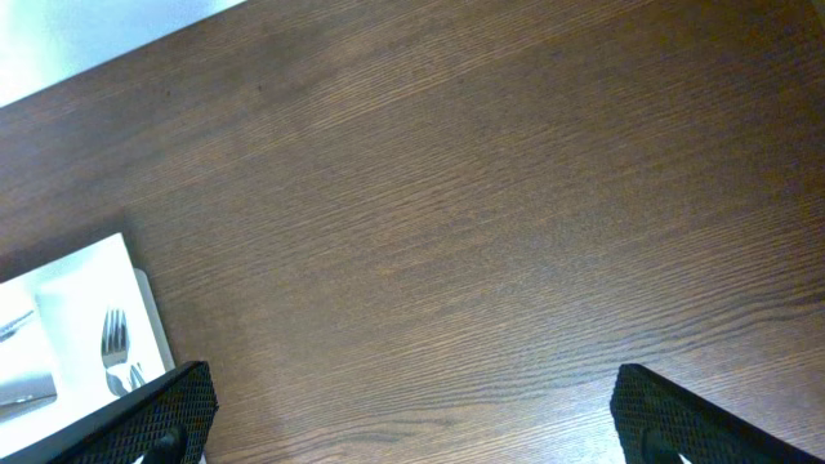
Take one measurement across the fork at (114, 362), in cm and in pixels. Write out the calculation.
Physical span ≈ 7.3 cm
Opposite edges: (113, 393), (116, 308)
Span in the image = sqrt((116 - 113)^2 + (393 - 308)^2) = 85 px
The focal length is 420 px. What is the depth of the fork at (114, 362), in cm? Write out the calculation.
Depth = focal length * physical span / span in the image = 420 * 7.3 / 85 = 36.1 cm
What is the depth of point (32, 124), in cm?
41.3
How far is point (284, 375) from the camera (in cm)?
36.2
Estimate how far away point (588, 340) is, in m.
0.332
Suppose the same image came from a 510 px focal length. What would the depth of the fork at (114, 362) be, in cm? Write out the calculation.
Depth = focal length * physical span / span in the image = 510 * 7.3 / 85 = 43.8 cm
